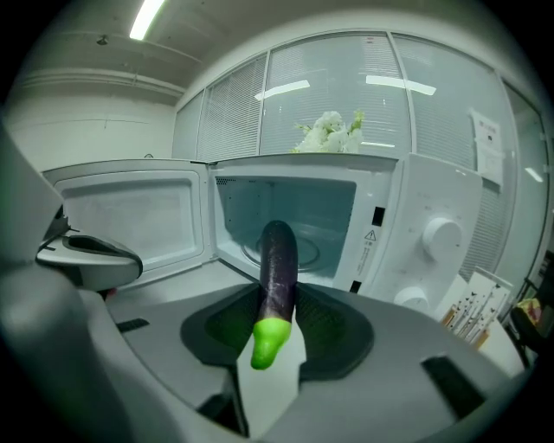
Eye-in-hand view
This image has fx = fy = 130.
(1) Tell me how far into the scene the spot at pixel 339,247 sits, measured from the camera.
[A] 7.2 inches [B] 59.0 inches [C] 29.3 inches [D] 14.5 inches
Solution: D
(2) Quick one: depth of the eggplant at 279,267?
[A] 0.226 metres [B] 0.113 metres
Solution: B
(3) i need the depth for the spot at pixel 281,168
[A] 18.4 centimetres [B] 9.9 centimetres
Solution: A
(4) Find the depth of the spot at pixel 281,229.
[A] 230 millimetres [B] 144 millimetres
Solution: B
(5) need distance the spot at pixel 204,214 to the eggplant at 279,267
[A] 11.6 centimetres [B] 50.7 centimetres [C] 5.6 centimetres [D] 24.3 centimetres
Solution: D
